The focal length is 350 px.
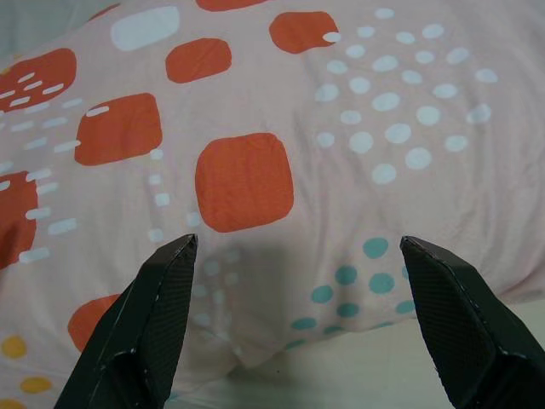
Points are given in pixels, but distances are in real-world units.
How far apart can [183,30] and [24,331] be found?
213 mm

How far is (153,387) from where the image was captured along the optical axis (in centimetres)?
7.1

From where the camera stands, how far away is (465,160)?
0.20 m

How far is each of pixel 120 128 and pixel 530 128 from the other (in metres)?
0.24

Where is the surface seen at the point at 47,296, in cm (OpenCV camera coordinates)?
(-12.4, 5.5, 18.7)

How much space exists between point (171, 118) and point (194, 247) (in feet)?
0.41

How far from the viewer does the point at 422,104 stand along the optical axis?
0.20 metres

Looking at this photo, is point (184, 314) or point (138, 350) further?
point (184, 314)

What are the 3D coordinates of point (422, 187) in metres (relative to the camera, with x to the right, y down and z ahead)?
(0.086, -0.005, 0.196)

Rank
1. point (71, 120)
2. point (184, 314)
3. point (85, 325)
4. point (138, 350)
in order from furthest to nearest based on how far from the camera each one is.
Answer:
point (71, 120) > point (85, 325) > point (184, 314) > point (138, 350)

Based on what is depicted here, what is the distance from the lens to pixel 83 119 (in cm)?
21.8

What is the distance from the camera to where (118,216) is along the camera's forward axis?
7.54 inches

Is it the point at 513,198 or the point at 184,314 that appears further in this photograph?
the point at 513,198

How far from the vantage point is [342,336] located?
0.877ft

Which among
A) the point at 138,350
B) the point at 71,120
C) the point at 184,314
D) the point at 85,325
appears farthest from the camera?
the point at 71,120

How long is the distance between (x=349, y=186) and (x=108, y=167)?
0.462 feet

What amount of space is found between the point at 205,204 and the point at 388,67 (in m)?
0.14

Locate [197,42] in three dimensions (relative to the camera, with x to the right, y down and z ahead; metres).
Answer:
(-0.052, -0.106, 0.234)

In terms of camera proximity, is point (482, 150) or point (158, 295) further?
point (482, 150)

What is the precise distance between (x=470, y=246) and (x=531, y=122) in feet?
0.26

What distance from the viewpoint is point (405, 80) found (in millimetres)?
208

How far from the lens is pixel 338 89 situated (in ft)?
0.69

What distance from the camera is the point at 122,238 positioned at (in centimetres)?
18.9
